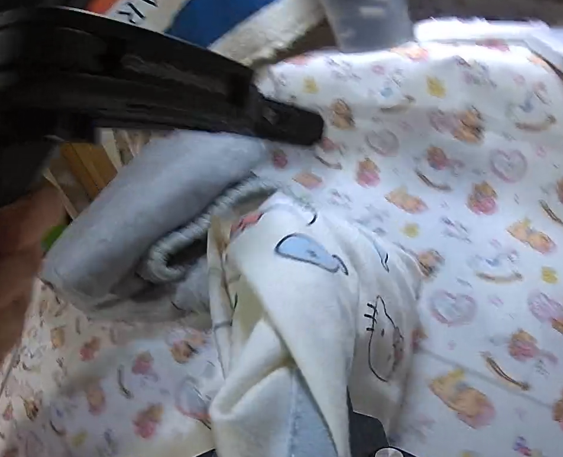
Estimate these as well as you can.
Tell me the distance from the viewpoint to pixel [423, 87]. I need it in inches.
Somewhere near 11.7 inches.
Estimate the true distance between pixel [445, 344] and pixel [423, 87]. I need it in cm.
22.4 centimeters
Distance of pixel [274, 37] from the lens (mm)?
Pixel [274, 37] sits about 359 millimeters away.
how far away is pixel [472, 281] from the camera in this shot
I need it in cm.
25.2 centimeters, roughly.
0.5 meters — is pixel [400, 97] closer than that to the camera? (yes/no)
yes
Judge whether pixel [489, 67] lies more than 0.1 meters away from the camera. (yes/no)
yes
